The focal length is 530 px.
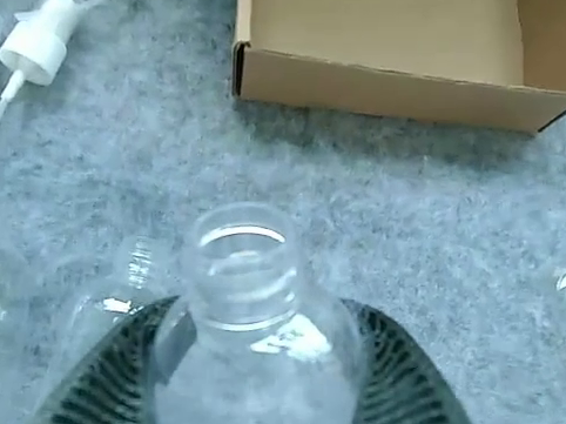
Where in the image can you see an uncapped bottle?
[238,251]

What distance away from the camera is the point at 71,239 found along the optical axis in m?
0.216

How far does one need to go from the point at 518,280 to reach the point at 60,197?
0.202m

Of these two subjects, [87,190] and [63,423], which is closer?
[63,423]

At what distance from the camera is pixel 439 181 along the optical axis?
0.814 ft

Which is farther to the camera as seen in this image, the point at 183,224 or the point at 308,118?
the point at 308,118

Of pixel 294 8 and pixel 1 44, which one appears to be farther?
pixel 294 8

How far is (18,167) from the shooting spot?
0.730 ft

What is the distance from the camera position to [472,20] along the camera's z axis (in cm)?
27.9

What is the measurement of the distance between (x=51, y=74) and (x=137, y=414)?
7.12 inches

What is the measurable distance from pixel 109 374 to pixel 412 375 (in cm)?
5.6

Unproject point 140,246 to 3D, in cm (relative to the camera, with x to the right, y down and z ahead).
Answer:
(-5.9, 1.4, 21.9)

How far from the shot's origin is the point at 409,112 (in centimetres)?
24.8

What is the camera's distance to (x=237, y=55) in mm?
216

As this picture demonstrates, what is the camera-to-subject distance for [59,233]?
0.216 meters

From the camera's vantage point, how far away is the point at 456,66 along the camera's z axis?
26.9cm

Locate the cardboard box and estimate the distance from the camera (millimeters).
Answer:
(385, 93), 232 millimeters

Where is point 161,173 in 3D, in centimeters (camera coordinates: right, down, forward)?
(-5.3, -1.7, 23.0)

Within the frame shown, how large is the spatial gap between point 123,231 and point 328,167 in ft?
0.309
